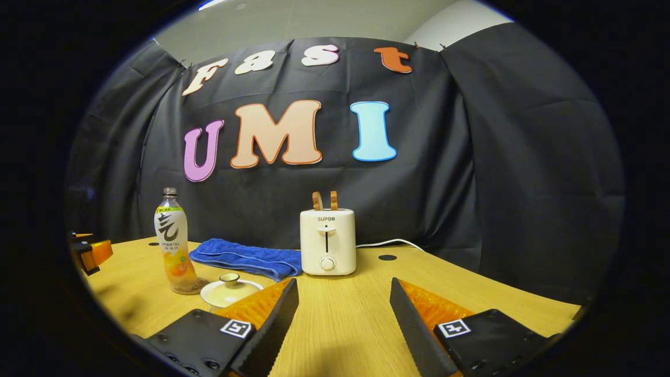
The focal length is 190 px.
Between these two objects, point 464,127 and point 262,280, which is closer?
point 262,280

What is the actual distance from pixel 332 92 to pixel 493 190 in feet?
2.76

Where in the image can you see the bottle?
(173, 248)

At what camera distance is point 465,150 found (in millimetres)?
656

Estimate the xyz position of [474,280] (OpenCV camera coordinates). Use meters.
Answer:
(0.297, 0.219, 0.273)

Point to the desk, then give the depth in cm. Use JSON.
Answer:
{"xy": [346, 330], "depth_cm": 18.7}

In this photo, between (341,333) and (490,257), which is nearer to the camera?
(341,333)

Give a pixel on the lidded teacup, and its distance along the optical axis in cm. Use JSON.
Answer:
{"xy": [229, 289], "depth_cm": 20.5}

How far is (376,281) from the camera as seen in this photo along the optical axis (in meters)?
0.36

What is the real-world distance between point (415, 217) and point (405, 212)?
45 mm

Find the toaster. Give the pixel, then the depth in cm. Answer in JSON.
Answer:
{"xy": [328, 243], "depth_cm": 40.4}

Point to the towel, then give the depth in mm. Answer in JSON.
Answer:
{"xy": [246, 259], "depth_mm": 430}

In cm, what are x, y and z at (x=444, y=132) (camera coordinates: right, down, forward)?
(47.2, -28.9, 68.9)

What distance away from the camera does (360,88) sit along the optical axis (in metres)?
0.78

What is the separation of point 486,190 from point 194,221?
1.35 meters

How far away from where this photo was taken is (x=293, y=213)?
74.2 cm

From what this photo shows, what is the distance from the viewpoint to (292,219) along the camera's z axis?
0.74 meters

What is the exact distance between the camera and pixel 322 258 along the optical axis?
396mm

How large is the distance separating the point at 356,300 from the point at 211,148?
3.022 feet

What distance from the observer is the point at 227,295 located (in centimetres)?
19.1

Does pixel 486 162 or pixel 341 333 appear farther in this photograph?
pixel 486 162

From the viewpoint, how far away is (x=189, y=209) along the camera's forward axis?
2.461ft
